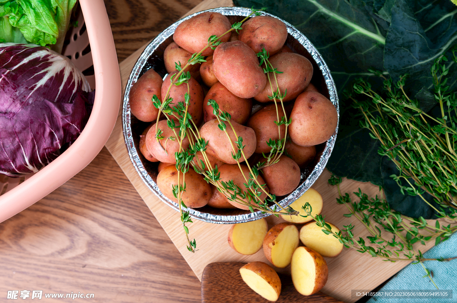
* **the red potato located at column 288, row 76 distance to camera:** 33.0cm
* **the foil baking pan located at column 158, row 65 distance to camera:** 39.3cm
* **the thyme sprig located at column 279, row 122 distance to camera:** 32.5cm
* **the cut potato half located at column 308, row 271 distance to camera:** 40.6cm
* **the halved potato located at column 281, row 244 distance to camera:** 41.6cm
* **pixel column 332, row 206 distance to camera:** 43.8cm
